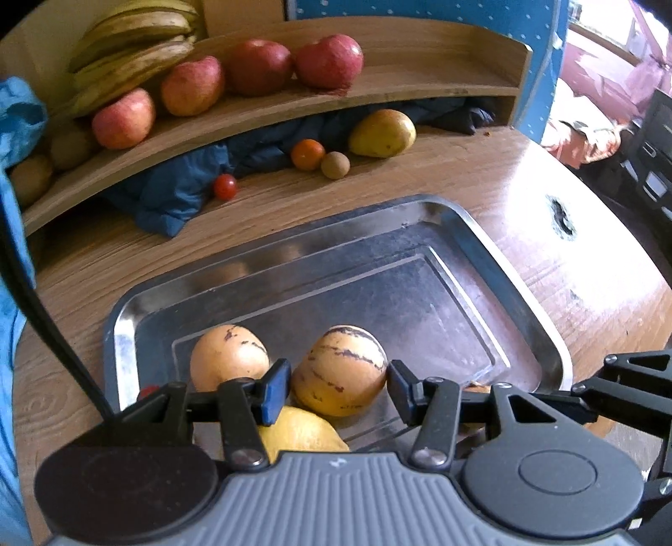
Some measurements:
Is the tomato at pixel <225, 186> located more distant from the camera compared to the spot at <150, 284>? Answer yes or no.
Yes.
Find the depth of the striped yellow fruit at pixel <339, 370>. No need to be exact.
Approx. 126 millimetres.
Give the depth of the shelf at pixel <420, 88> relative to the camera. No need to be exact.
Approx. 282 millimetres.
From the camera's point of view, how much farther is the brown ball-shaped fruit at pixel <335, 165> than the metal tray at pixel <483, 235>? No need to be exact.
Approx. 43 millimetres.
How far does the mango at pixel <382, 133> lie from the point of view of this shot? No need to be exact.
Approx. 276 millimetres.
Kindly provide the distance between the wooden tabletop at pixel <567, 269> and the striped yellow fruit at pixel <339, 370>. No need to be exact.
Approx. 243 millimetres.
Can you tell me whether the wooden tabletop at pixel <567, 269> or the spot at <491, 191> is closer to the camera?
The wooden tabletop at pixel <567, 269>.
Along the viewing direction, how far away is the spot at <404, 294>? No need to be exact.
Approx. 220 millimetres.
